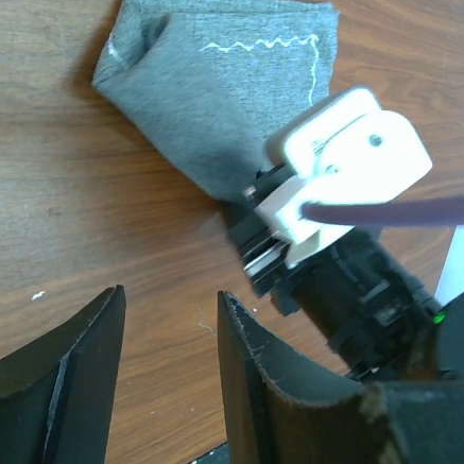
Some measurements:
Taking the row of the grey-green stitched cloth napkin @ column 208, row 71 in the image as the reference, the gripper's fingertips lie below it.
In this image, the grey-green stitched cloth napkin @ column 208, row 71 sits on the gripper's right.
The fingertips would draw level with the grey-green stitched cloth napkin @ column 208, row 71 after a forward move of 161 mm.
